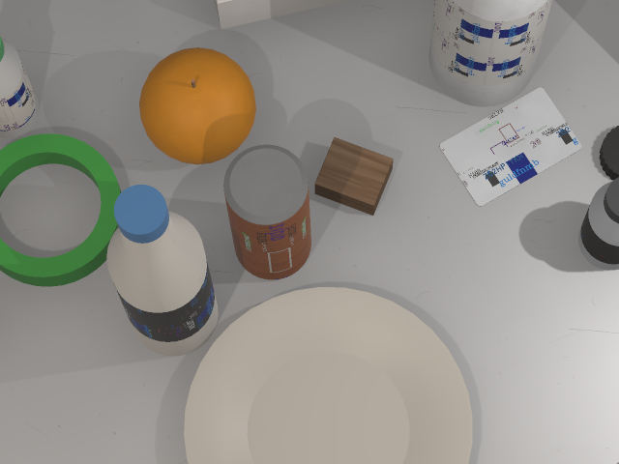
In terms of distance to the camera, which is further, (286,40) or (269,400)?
(286,40)

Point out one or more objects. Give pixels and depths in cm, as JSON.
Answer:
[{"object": "can", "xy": [269, 211], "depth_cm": 117.7}, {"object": "card", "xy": [510, 146], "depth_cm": 132.9}]

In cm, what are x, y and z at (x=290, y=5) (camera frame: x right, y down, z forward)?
(-1.3, -16.1, 134.8)

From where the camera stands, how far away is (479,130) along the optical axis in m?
1.332

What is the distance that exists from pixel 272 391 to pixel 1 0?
0.350 metres

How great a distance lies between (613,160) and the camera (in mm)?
1310

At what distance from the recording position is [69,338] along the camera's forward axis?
4.243 feet

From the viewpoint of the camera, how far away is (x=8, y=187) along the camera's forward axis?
1.327 meters

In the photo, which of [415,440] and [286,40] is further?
[286,40]

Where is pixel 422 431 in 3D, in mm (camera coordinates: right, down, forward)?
(75, 133, 1263)

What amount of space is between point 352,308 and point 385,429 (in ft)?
0.276

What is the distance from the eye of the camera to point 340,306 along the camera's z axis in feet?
4.204

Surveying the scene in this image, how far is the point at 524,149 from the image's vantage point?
132.8cm

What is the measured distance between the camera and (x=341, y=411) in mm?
1271

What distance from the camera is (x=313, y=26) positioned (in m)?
1.359

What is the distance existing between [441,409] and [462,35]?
0.248 m

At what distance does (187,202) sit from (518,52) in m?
0.253
